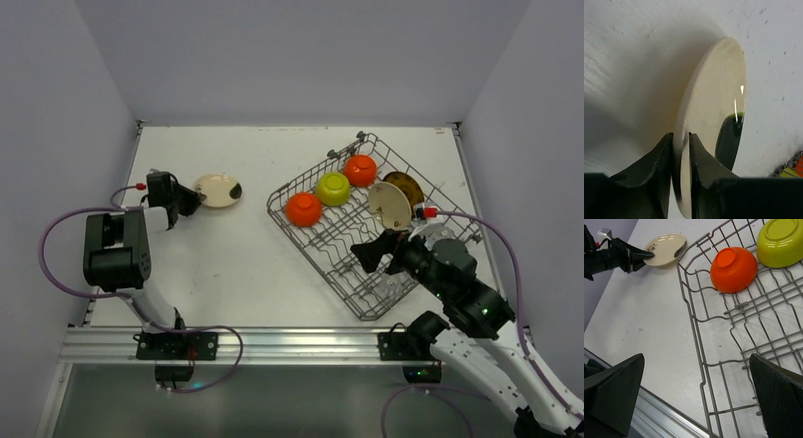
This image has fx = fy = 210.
Report the distance the plate located at [714, 122] lies ahead of the fingertips along the gripper's heading. Reply in plain English.
Close to 1.9 in.
Which way is the plate located at [714, 122] from the gripper, left or right? Reply in plain English.
The answer is right.
